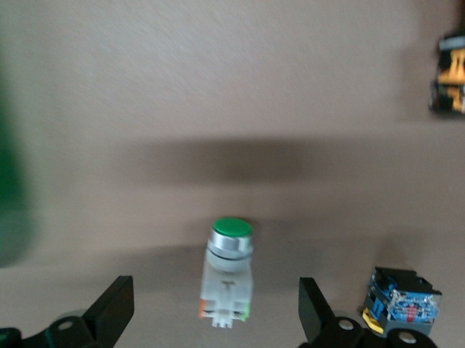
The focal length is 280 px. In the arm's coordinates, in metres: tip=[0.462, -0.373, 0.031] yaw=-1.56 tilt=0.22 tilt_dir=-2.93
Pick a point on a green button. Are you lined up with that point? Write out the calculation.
Green button: pixel (228, 280)
Where the gripper would land: (217, 273)
Error right in the picture ≈ 0.007 m
Error up in the picture ≈ -0.004 m
Picture right, in the arm's axes = (cos(yaw), sin(yaw)) = (cos(-1.56), sin(-1.56)) = (0.011, -1.000)
Picture up, in the arm's axes = (-sin(yaw), cos(yaw)) = (1.000, 0.011)
Move = error right × picture right + error up × picture up = 0.007 × (0.011, -1.000) + (-0.004) × (1.000, 0.011) = (-0.004, -0.007) m
Goal = tip + move = (0.462, -0.373) + (-0.004, -0.007) = (0.458, -0.380) m
Length of the move = √((-0.004)² + (-0.007)²) = 0.008 m
Lined up (within 0.02 m)? 0.008 < 0.02, so yes
